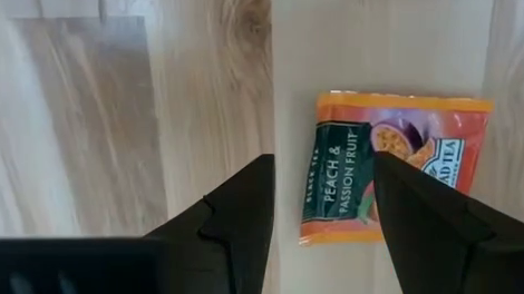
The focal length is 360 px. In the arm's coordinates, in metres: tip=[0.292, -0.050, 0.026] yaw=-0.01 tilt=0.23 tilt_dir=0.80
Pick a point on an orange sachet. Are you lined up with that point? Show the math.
Orange sachet: at (350, 163)
Spot straight below the gripper: (307, 141)
Offset right in the picture ≈ 0.017 m
Offset up in the picture ≈ -0.009 m
Picture right, in the arm's axes = (cos(yaw), sin(yaw)) = (cos(-0.01), sin(-0.01)) = (1.000, -0.010)
Picture up, in the arm's axes = (-sin(yaw), cos(yaw)) = (0.010, 1.000)
Move = offset right * picture right + offset up * picture up = 0.017 * (1.000, -0.010) + (-0.009) * (0.010, 1.000) = (0.017, -0.009) m
Goal = tip + move = (0.292, -0.050) + (0.017, -0.009) = (0.309, -0.059) m
Length of the move = sqrt(0.017^2 + (-0.009)^2) = 0.019 m
Lined up (within 0.02 m)? 0.019 < 0.02, so yes
